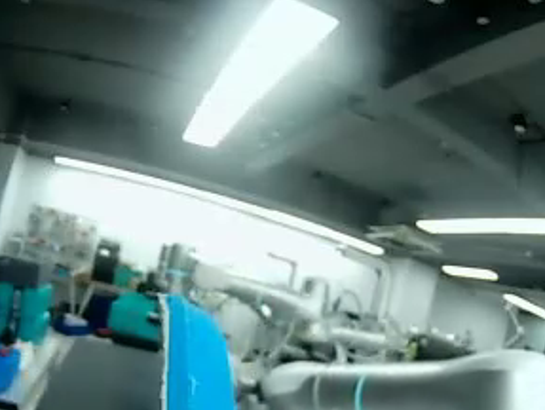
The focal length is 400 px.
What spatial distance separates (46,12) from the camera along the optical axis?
2.621 metres

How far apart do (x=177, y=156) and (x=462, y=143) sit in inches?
133.02

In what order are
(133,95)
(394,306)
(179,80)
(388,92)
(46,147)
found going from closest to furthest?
(388,92)
(179,80)
(133,95)
(46,147)
(394,306)

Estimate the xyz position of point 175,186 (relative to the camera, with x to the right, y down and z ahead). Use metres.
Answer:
(-1.222, -0.251, 5.068)

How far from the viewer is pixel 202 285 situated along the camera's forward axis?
132.4cm

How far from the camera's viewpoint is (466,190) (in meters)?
4.018

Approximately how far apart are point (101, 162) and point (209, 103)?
2811 millimetres

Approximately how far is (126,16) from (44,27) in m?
0.843

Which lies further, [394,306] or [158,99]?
[394,306]

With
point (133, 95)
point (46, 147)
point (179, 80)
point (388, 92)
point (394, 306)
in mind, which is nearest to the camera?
point (388, 92)

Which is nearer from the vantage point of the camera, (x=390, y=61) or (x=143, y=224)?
(x=390, y=61)

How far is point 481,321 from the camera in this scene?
218.36 inches

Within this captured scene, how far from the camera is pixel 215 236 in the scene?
5.161 m

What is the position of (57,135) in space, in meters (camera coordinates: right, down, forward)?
(-2.659, -1.024, 4.604)

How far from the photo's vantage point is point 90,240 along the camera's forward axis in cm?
463.8

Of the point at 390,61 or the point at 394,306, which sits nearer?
the point at 390,61

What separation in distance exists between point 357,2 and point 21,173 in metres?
4.387

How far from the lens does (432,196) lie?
450.9 cm

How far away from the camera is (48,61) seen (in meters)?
3.404

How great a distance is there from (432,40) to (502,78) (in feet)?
2.369

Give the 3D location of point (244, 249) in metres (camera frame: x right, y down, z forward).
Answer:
(-0.371, 0.585, 5.241)

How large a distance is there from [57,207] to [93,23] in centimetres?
270.7

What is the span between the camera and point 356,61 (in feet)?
8.939
